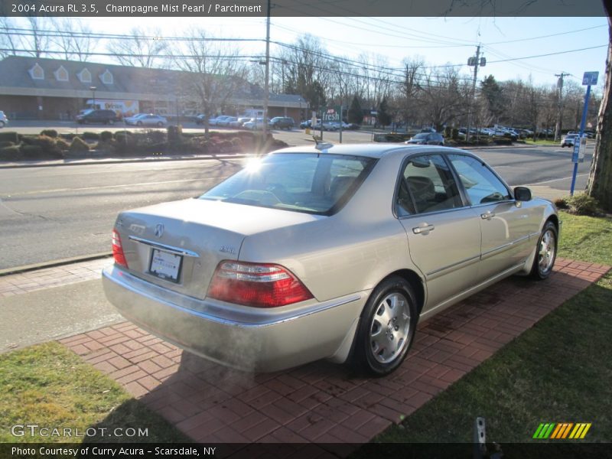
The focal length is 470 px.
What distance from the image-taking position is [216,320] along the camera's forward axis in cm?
265

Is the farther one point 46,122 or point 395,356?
point 46,122

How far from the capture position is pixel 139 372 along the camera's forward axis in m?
3.39

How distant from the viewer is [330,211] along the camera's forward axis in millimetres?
3125

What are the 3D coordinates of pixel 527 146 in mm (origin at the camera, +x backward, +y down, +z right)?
(-50812, -8949, 23878)

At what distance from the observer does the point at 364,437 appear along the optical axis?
2688 mm

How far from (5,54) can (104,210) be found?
60.4 m

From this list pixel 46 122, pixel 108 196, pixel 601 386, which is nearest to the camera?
pixel 601 386

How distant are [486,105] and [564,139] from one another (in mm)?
10998

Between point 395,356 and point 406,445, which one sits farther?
point 395,356

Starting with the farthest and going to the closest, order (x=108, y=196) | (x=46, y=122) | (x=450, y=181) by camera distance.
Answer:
1. (x=46, y=122)
2. (x=108, y=196)
3. (x=450, y=181)

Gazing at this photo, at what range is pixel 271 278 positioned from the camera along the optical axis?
262 cm

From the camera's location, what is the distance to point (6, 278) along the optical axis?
18.0ft

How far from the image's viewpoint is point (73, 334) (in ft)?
13.0

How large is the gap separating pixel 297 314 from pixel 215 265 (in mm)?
552

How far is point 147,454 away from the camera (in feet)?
8.35

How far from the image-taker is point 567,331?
4.17 metres

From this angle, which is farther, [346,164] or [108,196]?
[108,196]

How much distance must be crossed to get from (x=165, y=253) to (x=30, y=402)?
1.24 metres

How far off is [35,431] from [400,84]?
7253cm

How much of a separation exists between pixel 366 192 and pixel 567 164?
1146 inches

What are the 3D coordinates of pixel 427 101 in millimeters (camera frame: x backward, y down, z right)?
(-51219, -13926, 13178)

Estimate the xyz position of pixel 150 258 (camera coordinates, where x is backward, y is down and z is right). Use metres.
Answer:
(-3.16, 0.20, -1.04)
